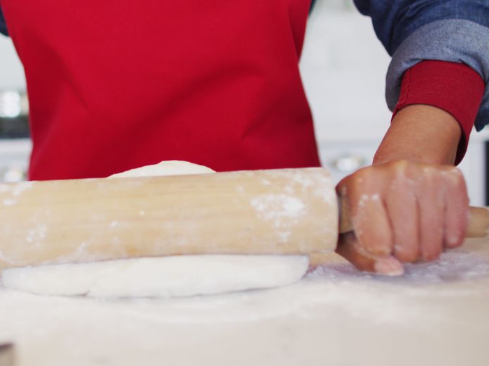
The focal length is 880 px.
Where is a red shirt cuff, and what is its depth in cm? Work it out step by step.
Pixel: (445, 93)
Endpoints: (408, 69), (476, 114)
Apparent size = sqrt((476 - 408)^2 + (114 - 69)^2) = 82 px
Actual size: about 6.0 cm
Depth = focal length * actual size / apparent size = 880 * 6.0 / 82 = 64.4 cm
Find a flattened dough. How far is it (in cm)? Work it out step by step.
Pixel: (159, 267)
Endpoints: (3, 276), (306, 258)
Apparent size = sqrt((306 - 3)^2 + (276 - 258)^2) = 304 px
Actual size: about 18.1 cm
Depth = focal length * actual size / apparent size = 880 * 18.1 / 304 = 52.4 cm
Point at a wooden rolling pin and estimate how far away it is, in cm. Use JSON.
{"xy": [135, 221], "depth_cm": 51.5}
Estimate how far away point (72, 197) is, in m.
0.523
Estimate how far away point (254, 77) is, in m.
0.714
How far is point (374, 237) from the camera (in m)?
0.519
